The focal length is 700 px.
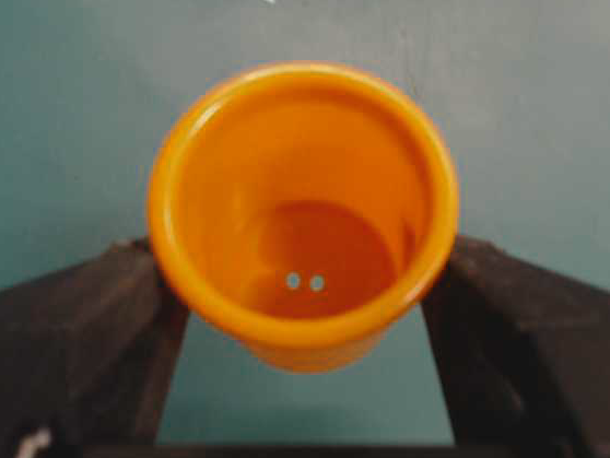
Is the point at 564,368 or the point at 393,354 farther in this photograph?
the point at 393,354

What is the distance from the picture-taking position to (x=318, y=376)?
0.209 meters

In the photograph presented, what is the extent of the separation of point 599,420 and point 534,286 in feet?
0.102

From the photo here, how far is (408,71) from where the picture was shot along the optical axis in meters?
0.264

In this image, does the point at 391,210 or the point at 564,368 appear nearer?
the point at 564,368

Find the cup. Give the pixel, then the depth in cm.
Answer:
[302,214], 16.0 cm

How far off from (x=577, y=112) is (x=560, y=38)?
36mm

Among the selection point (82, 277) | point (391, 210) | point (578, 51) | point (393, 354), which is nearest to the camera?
point (82, 277)

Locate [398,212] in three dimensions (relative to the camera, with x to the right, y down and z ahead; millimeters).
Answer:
(19, -3, 143)

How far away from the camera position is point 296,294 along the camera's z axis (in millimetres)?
163

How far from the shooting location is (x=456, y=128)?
0.251 metres

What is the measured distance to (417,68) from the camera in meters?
0.264

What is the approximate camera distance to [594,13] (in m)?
0.276

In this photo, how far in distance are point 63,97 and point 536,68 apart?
18.0 cm

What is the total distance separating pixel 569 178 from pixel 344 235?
0.116 meters

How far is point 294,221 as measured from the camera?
0.525 ft

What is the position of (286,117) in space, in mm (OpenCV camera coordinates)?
(-4, -22, 138)

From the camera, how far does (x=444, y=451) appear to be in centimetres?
7.9
